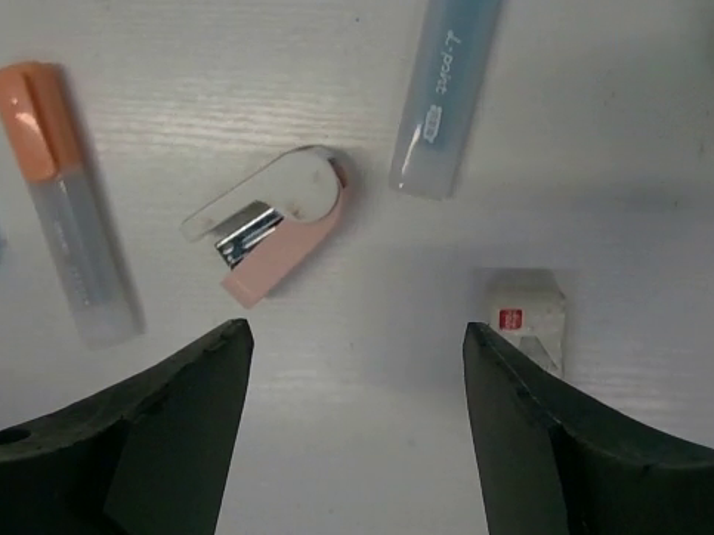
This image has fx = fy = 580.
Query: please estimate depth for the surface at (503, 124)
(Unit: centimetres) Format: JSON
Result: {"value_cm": 21.6}
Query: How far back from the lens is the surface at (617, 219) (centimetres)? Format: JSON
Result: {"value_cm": 21.8}
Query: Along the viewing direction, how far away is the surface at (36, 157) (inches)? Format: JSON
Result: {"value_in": 8.9}
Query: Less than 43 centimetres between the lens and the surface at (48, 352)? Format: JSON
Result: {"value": true}
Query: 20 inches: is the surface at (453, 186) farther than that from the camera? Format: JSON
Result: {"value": false}
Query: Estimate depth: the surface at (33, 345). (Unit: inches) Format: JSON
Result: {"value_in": 10.5}
